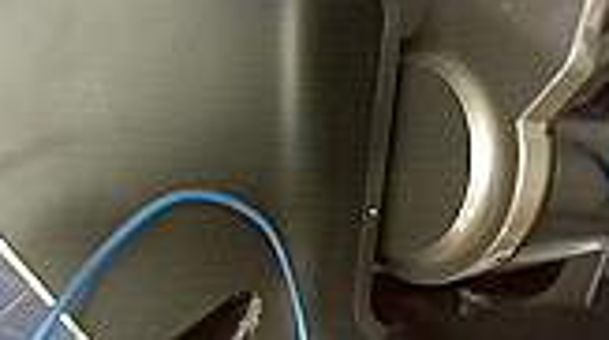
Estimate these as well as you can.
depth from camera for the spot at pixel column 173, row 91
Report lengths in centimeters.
16.1 cm

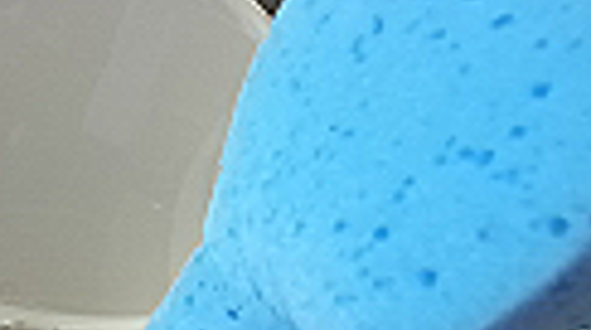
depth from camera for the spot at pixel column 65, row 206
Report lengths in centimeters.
37.9 cm

